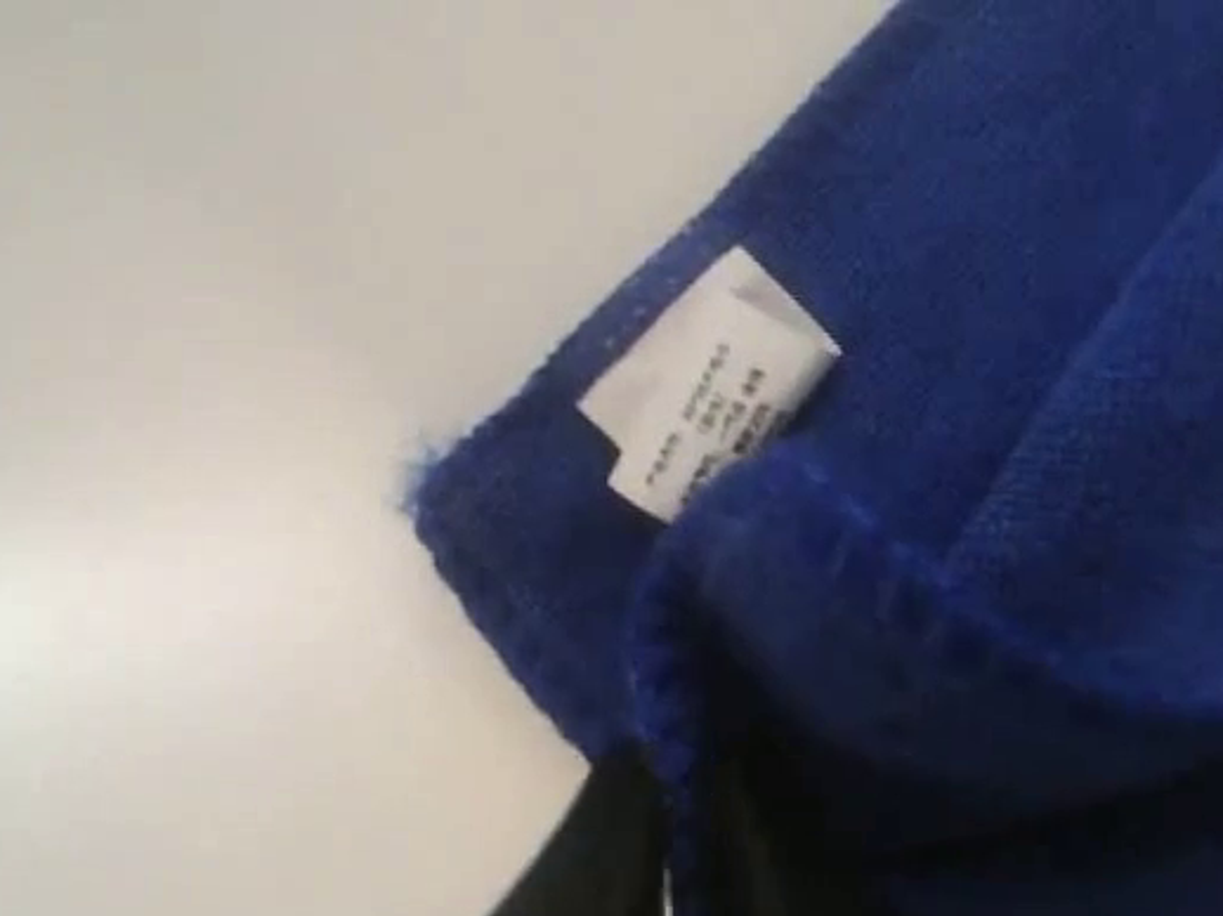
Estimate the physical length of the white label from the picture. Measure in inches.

1.2

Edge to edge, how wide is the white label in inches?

0.8

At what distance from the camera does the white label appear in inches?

5.1

